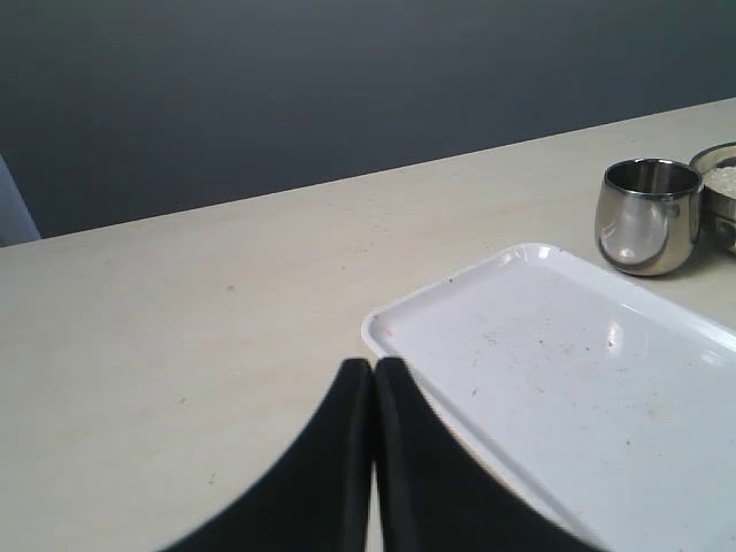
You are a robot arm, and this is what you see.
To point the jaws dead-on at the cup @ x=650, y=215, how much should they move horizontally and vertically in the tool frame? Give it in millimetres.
Right: 218 millimetres; down: 57 millimetres.
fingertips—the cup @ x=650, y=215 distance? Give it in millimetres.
392 millimetres.
